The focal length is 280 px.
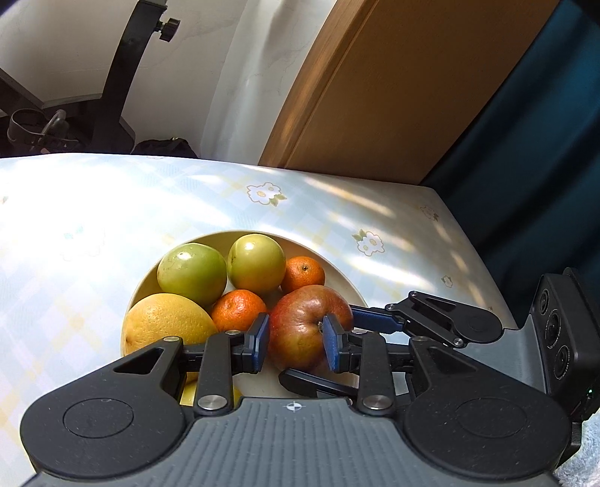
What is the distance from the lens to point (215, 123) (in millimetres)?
770

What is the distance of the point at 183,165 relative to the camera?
0.955 feet

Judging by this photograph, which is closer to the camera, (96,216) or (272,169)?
(96,216)

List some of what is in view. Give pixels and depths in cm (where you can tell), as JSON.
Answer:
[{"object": "wooden panel", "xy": [394, 94], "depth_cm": 31.9}, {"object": "large yellow citrus", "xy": [167, 330]}, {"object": "red apple", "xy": [300, 330], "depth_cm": 16.7}, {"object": "blue curtain", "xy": [544, 150]}, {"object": "pale floral cloth", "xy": [94, 225], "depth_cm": 20.2}, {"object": "cream bowl", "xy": [335, 273], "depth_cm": 24.7}]

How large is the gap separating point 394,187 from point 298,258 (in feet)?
0.996

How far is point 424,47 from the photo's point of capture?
25.6 cm

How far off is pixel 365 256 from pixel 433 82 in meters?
0.274

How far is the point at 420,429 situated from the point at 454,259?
0.425 metres

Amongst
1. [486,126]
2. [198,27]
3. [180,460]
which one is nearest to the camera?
[180,460]

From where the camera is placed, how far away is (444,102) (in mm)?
349

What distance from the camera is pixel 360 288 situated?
11.22 inches

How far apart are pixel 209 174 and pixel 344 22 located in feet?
0.783

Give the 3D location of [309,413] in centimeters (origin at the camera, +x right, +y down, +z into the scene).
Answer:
(0.3, 3.8, 5.8)

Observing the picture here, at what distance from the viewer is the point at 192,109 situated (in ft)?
2.630

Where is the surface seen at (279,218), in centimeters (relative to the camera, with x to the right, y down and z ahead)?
(-1.7, -3.9, 29.8)

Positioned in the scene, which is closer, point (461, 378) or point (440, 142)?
point (461, 378)

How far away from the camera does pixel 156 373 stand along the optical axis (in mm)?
69

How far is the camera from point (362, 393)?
6.4cm
